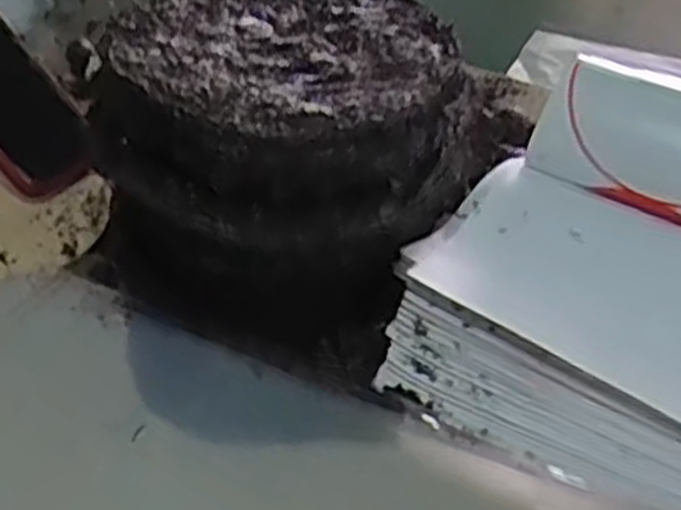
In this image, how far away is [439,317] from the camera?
0.519 metres

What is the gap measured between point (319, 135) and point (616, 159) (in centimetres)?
24.7

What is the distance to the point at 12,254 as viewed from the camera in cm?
58.6

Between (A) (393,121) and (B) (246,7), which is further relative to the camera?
(B) (246,7)

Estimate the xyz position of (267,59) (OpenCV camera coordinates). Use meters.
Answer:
(-0.042, -0.112, 0.535)

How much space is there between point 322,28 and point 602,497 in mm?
312

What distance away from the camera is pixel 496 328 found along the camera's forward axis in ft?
1.667

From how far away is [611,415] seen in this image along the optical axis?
483mm

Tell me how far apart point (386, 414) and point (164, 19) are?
0.902 ft

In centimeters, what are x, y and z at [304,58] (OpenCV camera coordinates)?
(-2.1, -11.3, 53.8)

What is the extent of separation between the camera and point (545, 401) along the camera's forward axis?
0.493m

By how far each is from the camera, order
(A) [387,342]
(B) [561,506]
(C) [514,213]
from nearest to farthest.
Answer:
1. (B) [561,506]
2. (A) [387,342]
3. (C) [514,213]

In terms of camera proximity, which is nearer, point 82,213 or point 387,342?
point 387,342

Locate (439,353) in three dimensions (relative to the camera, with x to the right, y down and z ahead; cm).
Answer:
(5.3, 5.4, 51.4)

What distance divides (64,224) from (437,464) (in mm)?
296

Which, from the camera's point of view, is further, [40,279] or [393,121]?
[40,279]

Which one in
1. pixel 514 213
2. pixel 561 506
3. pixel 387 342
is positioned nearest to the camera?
pixel 561 506

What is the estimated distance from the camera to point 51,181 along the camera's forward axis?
0.640 m

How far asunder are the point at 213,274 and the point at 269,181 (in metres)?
0.097

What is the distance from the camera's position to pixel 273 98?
498 mm

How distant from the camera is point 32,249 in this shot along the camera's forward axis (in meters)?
0.590

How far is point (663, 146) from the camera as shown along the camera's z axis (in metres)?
0.612

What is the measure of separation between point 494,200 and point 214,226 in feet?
0.667
